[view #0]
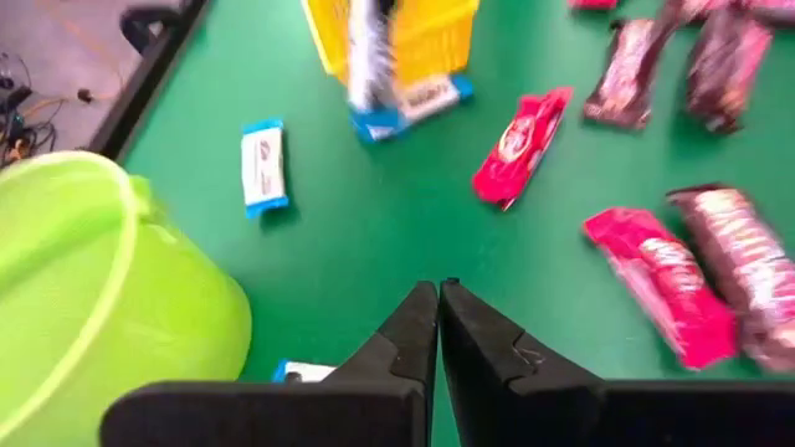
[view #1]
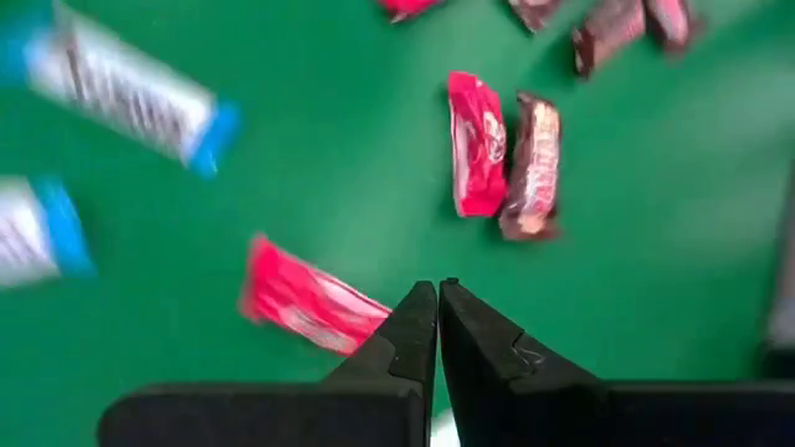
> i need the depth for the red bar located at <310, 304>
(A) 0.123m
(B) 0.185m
B
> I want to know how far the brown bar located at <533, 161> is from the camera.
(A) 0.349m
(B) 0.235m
B
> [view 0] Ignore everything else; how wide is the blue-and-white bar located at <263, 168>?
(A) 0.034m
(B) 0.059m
A
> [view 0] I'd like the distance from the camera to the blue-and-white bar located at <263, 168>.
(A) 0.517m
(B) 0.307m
B
